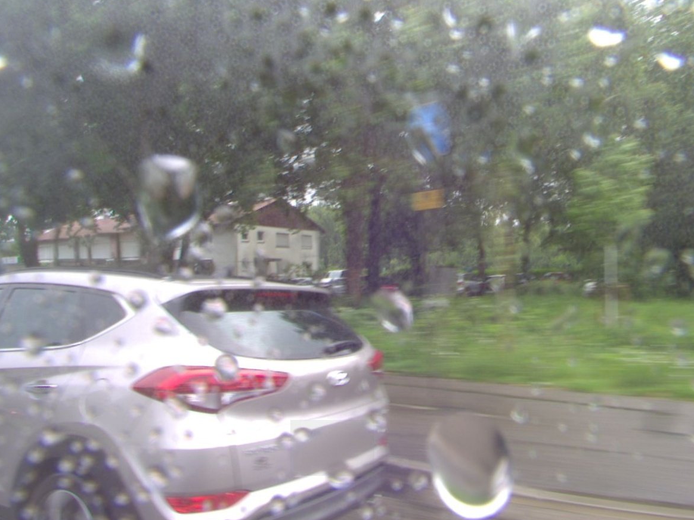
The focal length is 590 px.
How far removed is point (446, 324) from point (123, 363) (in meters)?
8.25

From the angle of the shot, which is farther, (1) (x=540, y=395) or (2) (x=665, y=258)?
(2) (x=665, y=258)

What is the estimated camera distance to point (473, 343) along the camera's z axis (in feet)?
32.4

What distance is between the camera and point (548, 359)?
8850 mm

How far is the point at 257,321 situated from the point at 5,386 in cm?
151

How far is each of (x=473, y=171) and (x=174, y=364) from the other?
14.2m

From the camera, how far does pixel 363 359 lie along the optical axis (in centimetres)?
274

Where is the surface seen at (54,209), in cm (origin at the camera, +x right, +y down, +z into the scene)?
(-778, -126, 1618)

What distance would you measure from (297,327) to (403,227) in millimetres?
17136

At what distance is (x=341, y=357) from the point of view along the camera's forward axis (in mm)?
2611

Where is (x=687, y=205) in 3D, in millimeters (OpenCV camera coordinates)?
(14022, -2162, 23463)

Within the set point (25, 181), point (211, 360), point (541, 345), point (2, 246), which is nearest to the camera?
point (211, 360)

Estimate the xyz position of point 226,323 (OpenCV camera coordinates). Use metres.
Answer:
(-0.52, 0.26, 2.55)

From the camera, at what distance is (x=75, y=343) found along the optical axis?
3172mm

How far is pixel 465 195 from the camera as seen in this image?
717 inches

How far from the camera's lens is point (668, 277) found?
78.0ft

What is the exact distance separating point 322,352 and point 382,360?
37cm

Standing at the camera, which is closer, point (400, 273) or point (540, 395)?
point (540, 395)

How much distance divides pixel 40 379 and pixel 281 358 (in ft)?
4.29

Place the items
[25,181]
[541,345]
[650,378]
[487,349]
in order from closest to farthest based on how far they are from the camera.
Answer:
[650,378]
[487,349]
[541,345]
[25,181]

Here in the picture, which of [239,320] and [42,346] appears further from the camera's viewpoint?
[42,346]

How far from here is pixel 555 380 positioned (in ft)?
26.8

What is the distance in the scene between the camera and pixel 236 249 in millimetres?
53497
